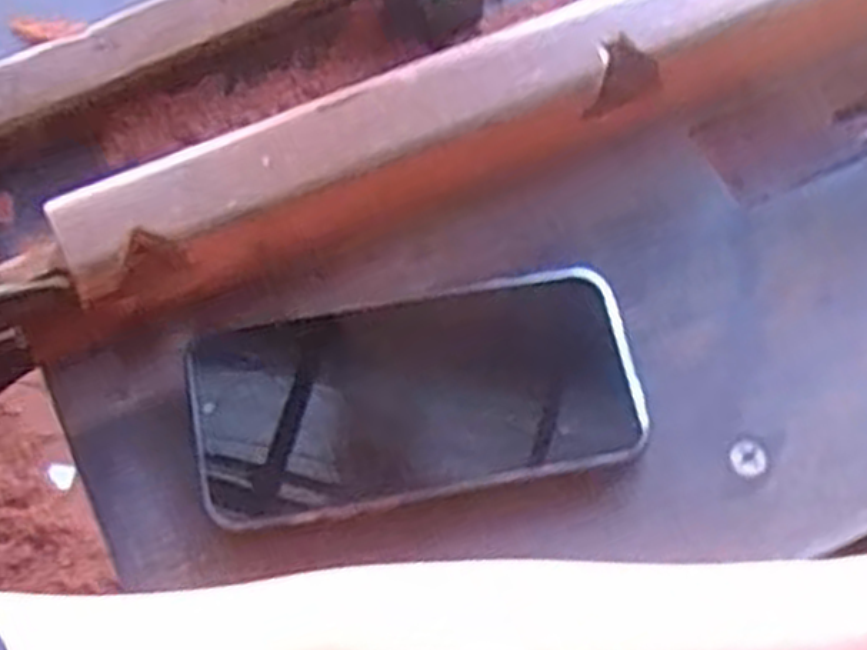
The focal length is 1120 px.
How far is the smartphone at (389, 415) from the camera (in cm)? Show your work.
Edges: (191, 439), (632, 357)
Actual span across the line of sight ≈ 16.3 cm
Apparent span = √((632 - 191)² + (439 - 357)²) = 449 px
Distance from the camera = focal length · actual span / apparent span = 1120 · 16.3 / 449 = 40.7 cm
